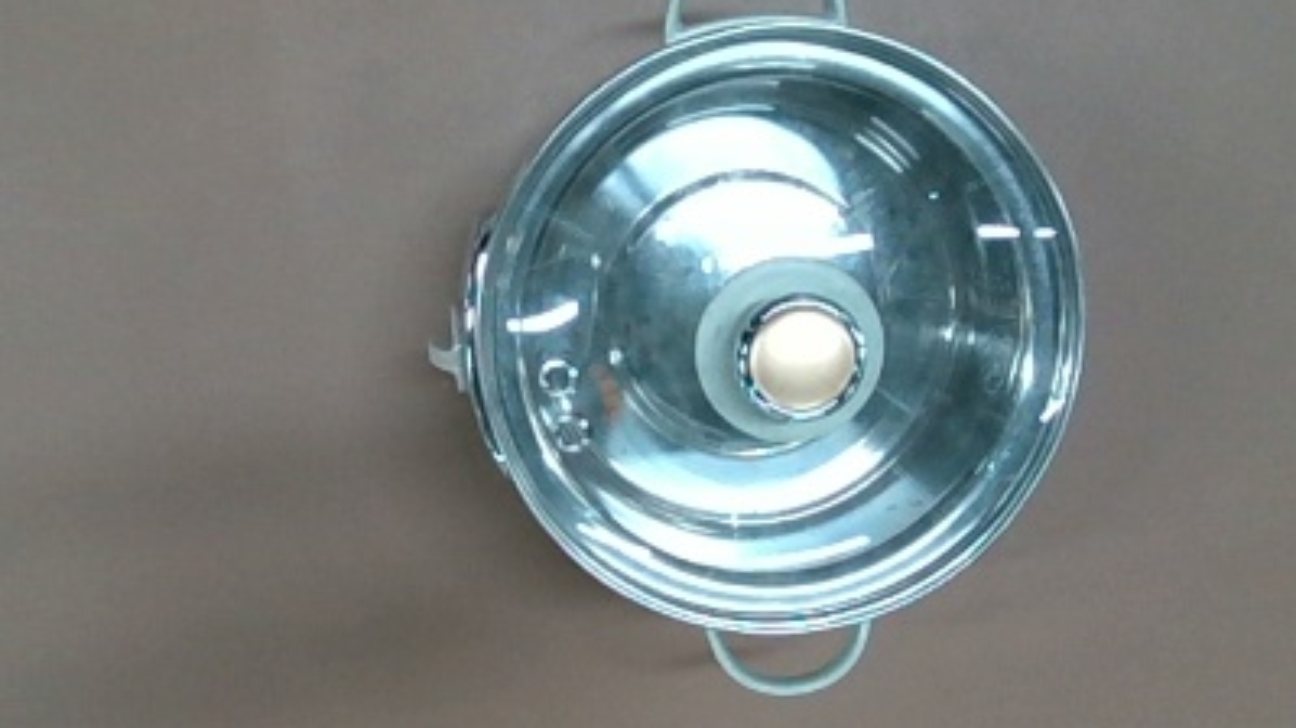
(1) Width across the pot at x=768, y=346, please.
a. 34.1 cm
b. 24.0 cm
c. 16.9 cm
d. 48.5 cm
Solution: b. 24.0 cm
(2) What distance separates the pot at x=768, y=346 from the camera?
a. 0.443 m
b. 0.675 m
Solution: a. 0.443 m
